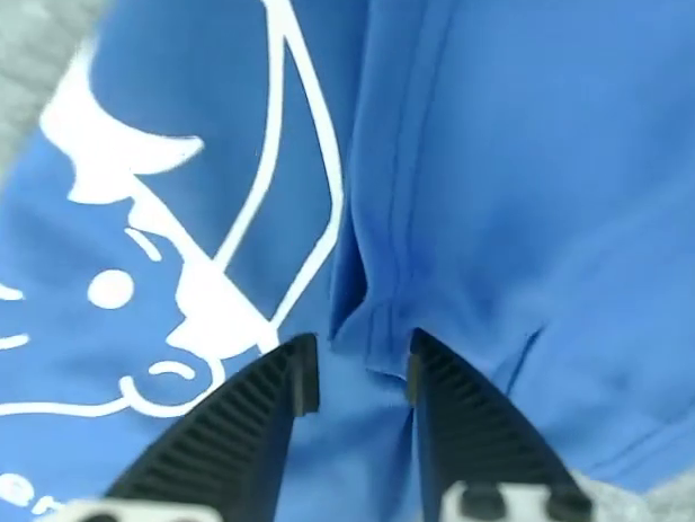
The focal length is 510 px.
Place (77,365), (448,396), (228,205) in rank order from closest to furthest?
(448,396) → (228,205) → (77,365)

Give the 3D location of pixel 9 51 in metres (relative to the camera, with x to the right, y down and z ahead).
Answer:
(-0.076, -0.047, 0.115)

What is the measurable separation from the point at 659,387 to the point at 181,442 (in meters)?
0.120

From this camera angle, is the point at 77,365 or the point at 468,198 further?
the point at 77,365

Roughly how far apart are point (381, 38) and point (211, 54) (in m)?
0.037

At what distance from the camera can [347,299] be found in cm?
12.3

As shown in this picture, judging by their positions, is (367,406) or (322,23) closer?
(322,23)

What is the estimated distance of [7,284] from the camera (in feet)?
0.442

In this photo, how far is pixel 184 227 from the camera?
0.421 feet

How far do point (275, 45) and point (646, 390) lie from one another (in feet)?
0.415

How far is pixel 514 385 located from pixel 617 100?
2.82 inches

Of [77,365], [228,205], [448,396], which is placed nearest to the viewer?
[448,396]

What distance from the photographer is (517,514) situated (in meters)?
0.071

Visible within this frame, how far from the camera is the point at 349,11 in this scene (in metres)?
0.103

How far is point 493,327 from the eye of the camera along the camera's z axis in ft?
0.417

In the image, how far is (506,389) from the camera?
133 mm

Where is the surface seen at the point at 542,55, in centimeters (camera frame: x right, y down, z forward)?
(4.1, -4.3, 10.7)

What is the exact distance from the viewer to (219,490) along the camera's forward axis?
0.261 ft

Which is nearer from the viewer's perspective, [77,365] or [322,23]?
[322,23]

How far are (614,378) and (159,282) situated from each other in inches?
4.85

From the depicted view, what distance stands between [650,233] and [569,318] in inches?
1.06

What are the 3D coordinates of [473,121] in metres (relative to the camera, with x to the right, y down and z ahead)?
(0.027, -0.030, 0.110)

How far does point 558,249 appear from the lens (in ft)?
0.387
